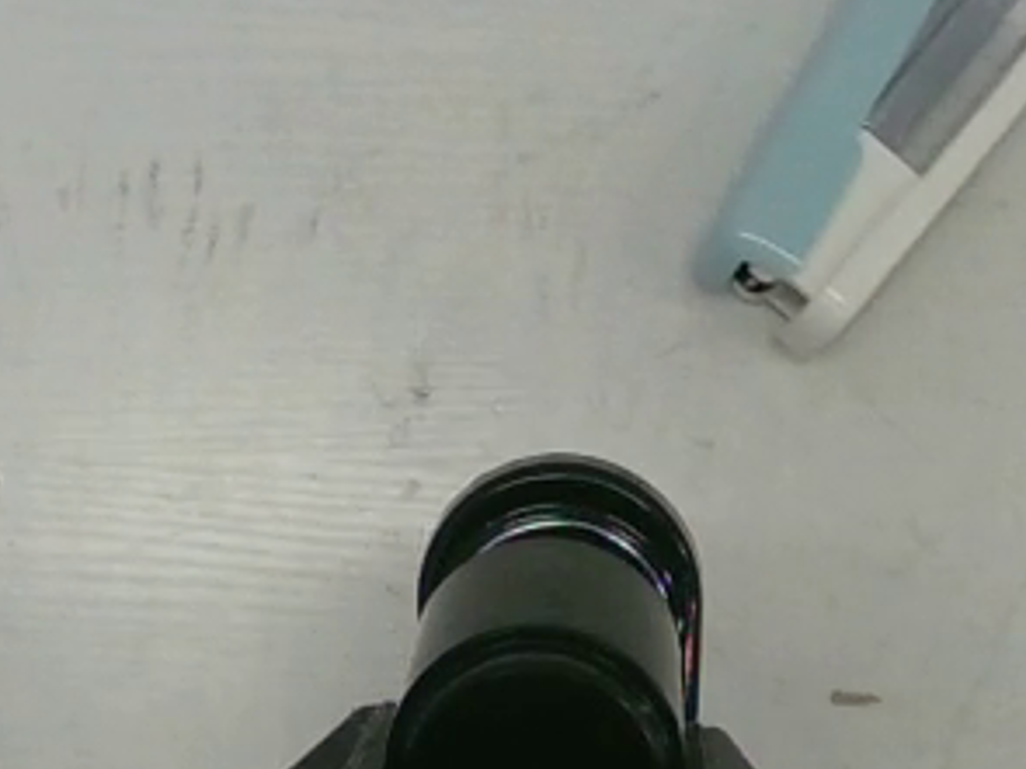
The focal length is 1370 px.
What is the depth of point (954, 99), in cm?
30.2
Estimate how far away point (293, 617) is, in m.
0.307
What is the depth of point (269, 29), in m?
0.305
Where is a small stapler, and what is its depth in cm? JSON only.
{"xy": [930, 64], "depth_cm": 30.0}
